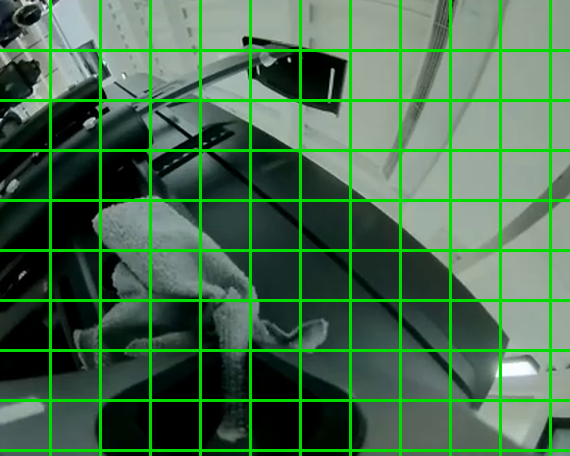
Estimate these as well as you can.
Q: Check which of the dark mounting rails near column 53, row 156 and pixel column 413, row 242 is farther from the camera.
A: pixel column 413, row 242
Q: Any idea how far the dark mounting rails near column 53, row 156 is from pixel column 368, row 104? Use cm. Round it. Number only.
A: 169
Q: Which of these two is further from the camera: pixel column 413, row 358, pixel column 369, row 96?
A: pixel column 369, row 96
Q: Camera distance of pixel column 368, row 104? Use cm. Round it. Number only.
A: 138
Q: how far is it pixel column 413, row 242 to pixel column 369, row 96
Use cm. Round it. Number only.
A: 144
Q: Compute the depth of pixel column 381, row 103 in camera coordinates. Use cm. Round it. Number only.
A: 131
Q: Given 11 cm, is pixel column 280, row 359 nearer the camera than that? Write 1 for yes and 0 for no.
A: 1
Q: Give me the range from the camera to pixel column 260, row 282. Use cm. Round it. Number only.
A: 20
